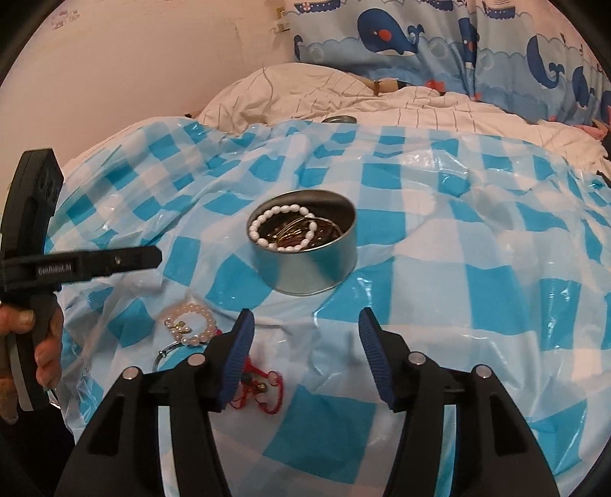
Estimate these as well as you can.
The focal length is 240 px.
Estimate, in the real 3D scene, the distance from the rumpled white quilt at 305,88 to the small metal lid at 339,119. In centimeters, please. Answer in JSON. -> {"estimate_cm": 32.9}
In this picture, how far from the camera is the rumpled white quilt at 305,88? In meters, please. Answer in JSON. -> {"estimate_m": 0.749}
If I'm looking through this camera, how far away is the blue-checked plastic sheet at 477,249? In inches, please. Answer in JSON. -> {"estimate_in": 6.0}
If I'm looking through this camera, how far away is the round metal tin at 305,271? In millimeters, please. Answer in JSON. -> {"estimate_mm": 181}
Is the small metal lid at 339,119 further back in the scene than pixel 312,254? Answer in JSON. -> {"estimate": true}
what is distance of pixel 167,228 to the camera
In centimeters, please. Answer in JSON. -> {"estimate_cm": 30.2}
